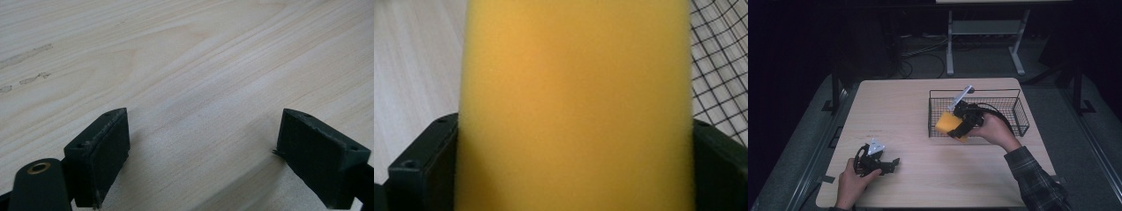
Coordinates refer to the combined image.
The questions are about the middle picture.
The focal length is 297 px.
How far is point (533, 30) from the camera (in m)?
0.09
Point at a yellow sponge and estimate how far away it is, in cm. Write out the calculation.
Location: (575, 123)
Opposite edges: (459, 123), (691, 123)
Span in the image = 691 − 459 = 232 px
Actual span ≈ 6.6 cm
Distance = focal length × actual span ÷ span in the image = 297 × 6.6 ÷ 232 = 8.4 cm
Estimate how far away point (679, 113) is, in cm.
8.4
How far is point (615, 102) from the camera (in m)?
0.08
